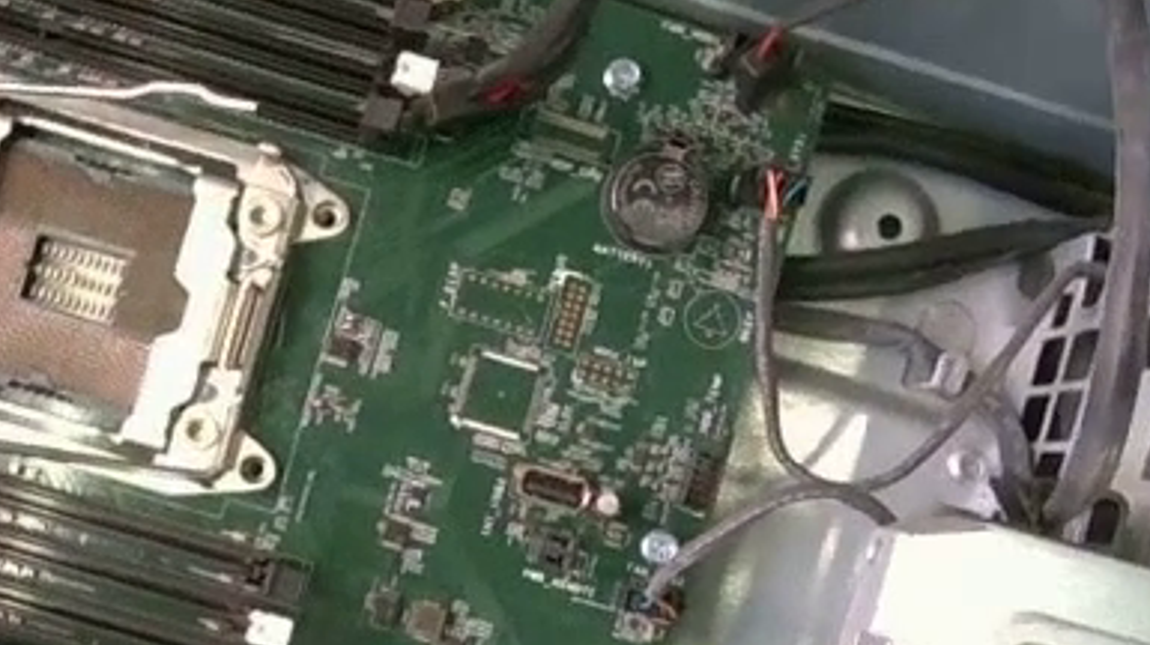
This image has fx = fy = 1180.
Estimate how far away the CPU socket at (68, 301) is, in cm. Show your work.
Actual size ≈ 7.8 cm
Opposite edges: (26, 449), (129, 91)
Size in pixels = sqrt((129 - 26)^2 + (449 - 91)^2) = 373 px
Distance from the camera = focal length * actual size / size in pixels = 1180 * 7.8 / 373 = 24.7 cm
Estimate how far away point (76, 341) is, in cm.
24.6
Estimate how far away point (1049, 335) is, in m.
0.259
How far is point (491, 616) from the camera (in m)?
0.252
